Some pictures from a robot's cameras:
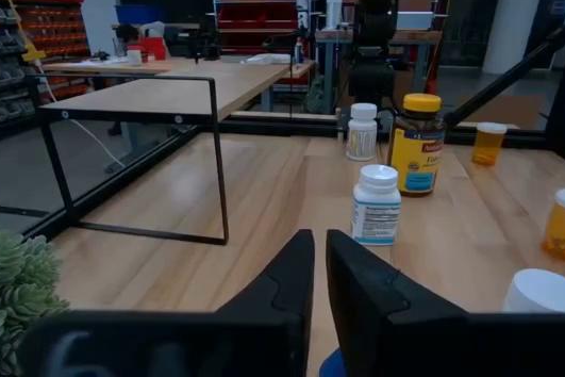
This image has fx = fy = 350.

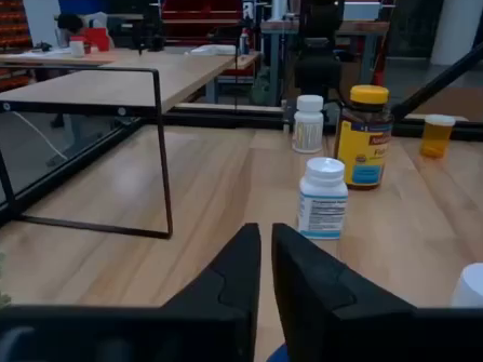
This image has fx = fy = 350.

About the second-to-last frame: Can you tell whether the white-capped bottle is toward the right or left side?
right
